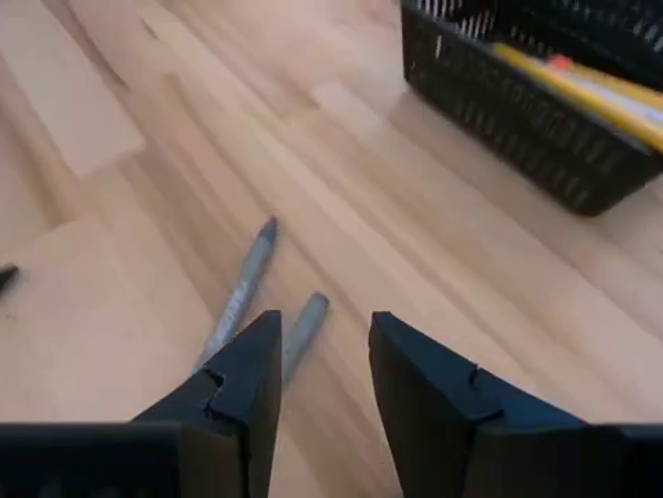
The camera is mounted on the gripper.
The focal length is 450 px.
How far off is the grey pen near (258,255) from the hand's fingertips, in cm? 10 centimeters.
